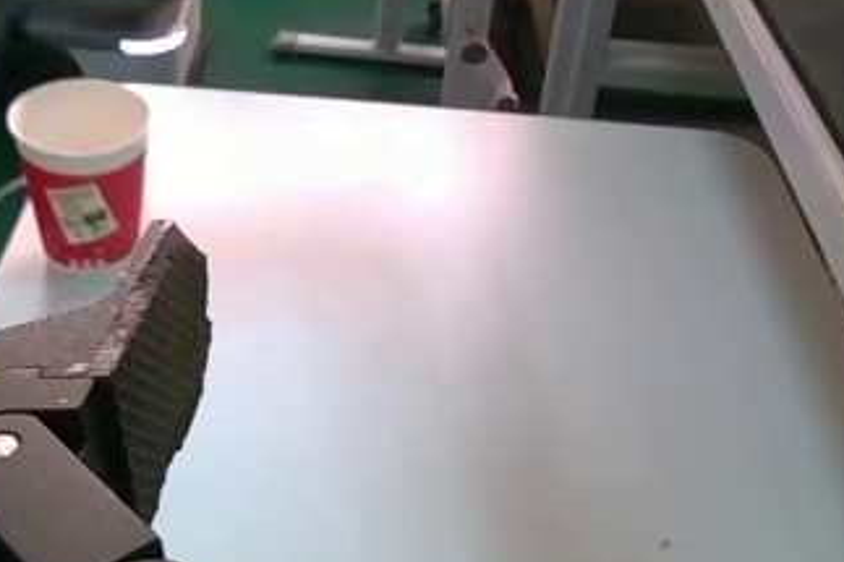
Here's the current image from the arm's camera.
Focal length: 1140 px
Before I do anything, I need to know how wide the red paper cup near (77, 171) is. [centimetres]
7.2 cm
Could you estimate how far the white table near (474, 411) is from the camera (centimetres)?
68.5 cm
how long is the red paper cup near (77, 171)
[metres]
0.126 m
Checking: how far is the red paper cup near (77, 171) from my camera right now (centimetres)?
70.2 cm
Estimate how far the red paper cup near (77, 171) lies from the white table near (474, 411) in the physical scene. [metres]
0.285 m
